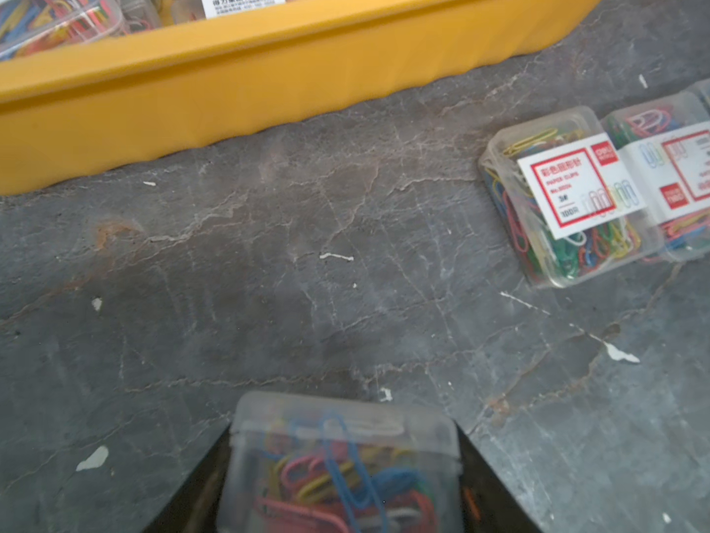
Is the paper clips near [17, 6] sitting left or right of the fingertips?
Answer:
Left, I think.
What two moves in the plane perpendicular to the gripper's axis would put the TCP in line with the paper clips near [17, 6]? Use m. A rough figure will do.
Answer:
The gripper should go 0.11 metres left and 0.10 metres up.
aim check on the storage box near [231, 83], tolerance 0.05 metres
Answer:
no
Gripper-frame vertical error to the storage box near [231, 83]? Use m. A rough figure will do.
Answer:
Shift 0.08 metres up.
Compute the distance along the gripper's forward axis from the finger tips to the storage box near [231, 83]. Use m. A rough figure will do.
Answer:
Close to 0.06 metres.
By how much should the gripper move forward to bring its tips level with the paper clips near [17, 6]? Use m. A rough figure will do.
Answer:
Close to 0.07 metres.
